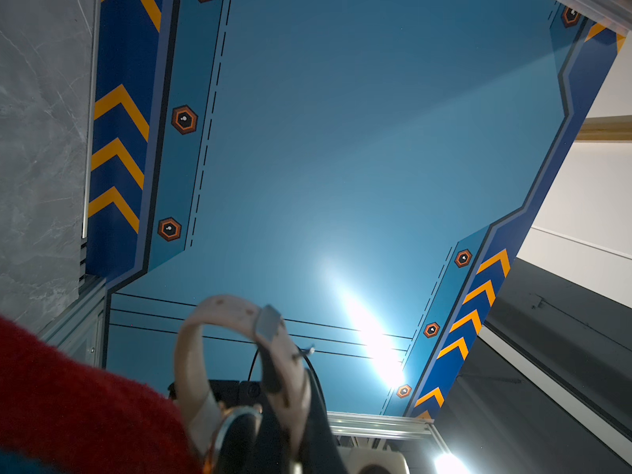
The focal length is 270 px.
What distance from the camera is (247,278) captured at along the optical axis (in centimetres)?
57.5

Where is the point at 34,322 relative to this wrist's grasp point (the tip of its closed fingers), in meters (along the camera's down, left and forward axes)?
(0.058, 0.366, 0.230)

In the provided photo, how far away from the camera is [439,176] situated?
23.62 inches

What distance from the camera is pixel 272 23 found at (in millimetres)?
445

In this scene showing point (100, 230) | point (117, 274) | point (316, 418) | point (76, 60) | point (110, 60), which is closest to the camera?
point (316, 418)

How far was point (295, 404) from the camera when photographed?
2.81 inches

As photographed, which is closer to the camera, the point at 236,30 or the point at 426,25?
the point at 236,30

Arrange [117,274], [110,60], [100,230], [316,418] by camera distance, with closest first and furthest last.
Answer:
[316,418] < [110,60] < [100,230] < [117,274]

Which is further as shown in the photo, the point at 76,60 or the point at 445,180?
the point at 445,180

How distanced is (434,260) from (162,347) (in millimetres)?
663

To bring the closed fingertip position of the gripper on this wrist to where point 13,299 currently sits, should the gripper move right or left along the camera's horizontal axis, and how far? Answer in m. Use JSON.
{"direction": "left", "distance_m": 0.343}

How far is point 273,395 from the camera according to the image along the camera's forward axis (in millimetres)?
73

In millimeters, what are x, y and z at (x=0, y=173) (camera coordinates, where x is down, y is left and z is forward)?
(-58, 308, 235)

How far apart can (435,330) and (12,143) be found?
2.799 feet

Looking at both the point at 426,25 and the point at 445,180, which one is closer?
the point at 426,25

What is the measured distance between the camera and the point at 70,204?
1.142ft

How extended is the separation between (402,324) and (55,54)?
780 mm

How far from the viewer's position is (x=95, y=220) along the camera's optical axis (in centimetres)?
47.0

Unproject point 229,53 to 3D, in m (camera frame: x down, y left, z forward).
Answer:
(-0.297, 0.151, 0.443)

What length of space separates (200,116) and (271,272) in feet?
1.054

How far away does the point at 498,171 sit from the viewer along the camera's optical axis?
62.8 cm

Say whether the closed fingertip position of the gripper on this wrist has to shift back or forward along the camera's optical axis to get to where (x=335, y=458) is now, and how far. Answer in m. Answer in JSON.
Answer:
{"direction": "back", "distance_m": 0.035}

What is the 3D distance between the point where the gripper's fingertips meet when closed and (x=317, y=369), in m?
0.654

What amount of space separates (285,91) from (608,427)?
1.908 m

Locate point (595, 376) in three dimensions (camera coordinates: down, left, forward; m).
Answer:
(0.976, -2.083, 2.182)

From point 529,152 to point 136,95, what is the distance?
0.810 meters

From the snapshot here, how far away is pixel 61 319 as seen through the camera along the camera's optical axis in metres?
0.384
